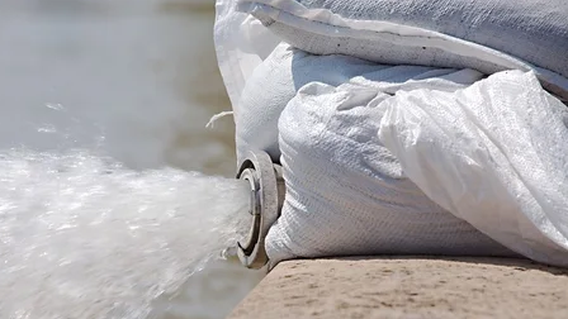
(1) Estimate the actual length of the pipe flange. Answer in meters.
Solution: 0.14
(2) What's the depth of the pipe flange in this frame? Answer in meters.
Solution: 1.71
(3) Give me the range from the camera to the white sandbag at 359,174. Answer in meters.
Solution: 1.52
